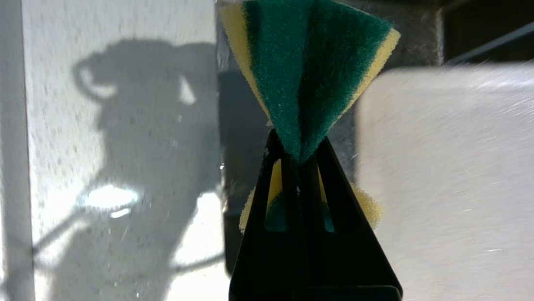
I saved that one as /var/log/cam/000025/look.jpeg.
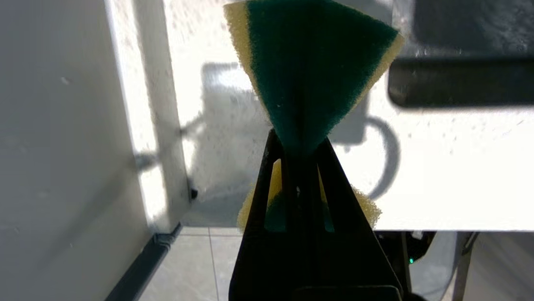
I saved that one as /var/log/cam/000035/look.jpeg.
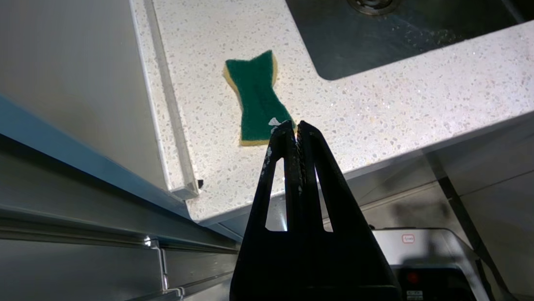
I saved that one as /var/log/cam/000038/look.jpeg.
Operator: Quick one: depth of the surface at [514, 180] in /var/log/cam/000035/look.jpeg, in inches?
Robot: 9.1
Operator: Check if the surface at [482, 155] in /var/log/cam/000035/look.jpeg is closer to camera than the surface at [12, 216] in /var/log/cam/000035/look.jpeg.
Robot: No.
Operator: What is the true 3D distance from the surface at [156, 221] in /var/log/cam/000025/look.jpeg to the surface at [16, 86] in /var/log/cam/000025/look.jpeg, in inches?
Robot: 6.1
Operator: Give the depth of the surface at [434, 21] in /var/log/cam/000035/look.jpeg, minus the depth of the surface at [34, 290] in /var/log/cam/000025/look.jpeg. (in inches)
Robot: -2.0
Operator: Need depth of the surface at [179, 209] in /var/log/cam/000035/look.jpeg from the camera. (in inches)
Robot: 9.8
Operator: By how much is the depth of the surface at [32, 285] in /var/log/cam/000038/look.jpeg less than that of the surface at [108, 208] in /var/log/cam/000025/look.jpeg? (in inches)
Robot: 4.7
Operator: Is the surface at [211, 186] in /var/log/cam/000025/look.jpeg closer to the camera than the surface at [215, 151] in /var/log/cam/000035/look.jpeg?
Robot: No.
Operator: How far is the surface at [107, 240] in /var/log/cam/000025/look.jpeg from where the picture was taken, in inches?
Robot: 10.8
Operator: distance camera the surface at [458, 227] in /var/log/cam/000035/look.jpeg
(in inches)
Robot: 9.8
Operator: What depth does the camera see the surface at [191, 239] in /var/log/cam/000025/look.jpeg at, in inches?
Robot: 11.5
